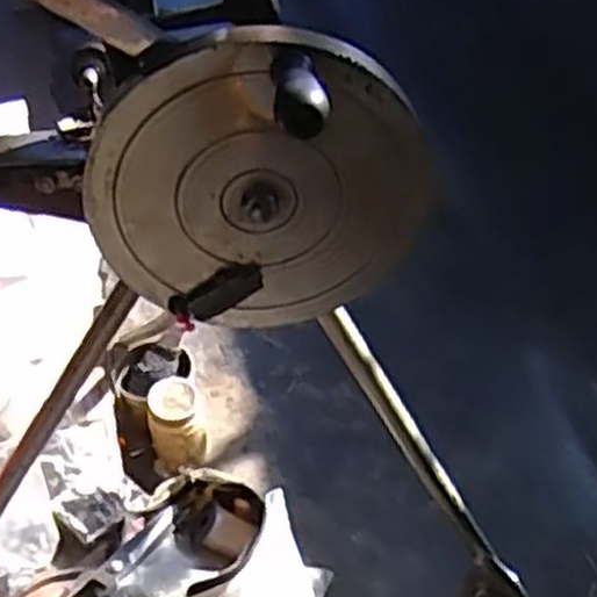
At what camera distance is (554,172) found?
1.131 meters

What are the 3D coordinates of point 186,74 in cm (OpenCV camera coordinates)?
(-4.9, -9.7, 40.9)

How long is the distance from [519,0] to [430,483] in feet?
3.853

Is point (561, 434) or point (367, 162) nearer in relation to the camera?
point (367, 162)

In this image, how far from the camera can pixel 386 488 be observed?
2.783ft

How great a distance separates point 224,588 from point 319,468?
0.685 feet

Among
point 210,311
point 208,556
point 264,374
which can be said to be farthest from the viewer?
point 264,374

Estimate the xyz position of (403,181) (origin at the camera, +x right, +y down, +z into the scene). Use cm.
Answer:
(5.1, -5.6, 45.9)

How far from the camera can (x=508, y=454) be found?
35.40 inches

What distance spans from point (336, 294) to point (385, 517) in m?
0.383

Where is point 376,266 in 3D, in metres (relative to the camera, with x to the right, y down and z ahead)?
(0.041, -0.017, 0.496)

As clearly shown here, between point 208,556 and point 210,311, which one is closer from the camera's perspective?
point 210,311

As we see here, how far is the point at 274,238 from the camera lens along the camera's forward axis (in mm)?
479

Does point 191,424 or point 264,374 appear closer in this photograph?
point 191,424

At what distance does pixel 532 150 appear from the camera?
112.7 cm

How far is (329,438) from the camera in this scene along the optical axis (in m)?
0.871

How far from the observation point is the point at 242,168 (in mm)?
449

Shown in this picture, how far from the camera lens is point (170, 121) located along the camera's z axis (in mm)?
425

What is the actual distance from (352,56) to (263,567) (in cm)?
40.5

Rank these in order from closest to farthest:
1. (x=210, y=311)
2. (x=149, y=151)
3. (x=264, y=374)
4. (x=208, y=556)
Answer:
1. (x=149, y=151)
2. (x=210, y=311)
3. (x=208, y=556)
4. (x=264, y=374)

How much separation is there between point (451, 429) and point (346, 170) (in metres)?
0.493

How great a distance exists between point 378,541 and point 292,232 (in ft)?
1.375

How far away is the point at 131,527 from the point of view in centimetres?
71.4
